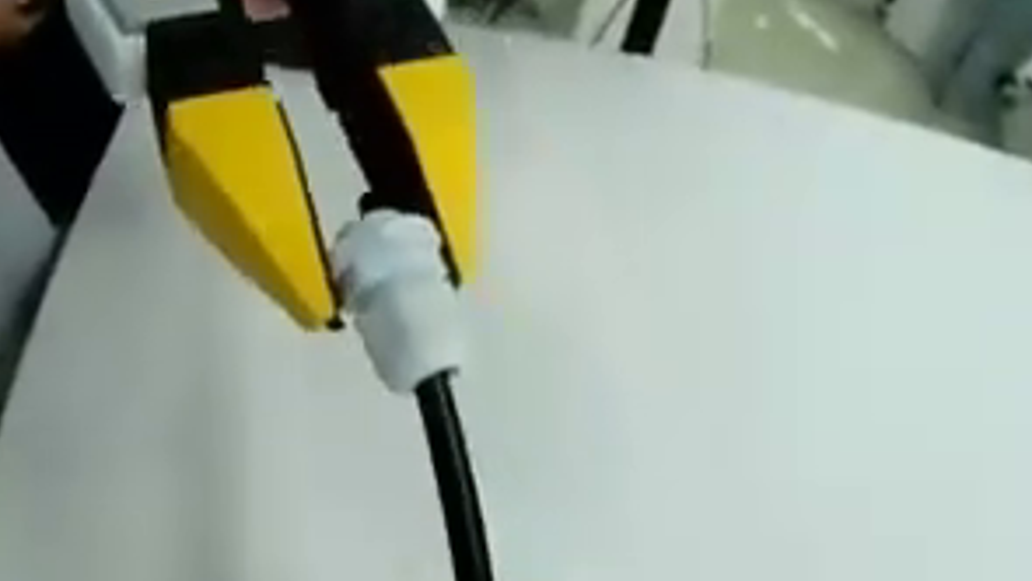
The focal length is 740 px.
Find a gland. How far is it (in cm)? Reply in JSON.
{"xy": [404, 295], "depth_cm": 12.6}
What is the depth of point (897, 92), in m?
3.06
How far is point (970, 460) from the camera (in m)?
0.30
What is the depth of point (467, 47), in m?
0.51
